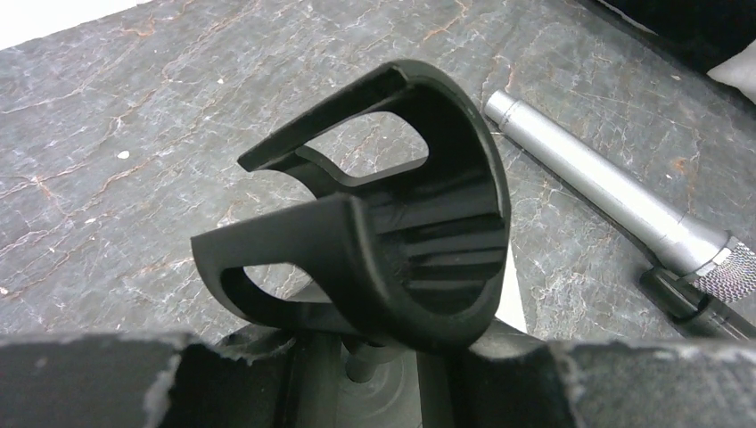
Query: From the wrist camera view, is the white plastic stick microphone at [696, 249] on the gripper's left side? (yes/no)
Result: No.
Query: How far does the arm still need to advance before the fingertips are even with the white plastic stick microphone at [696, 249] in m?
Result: 0.069
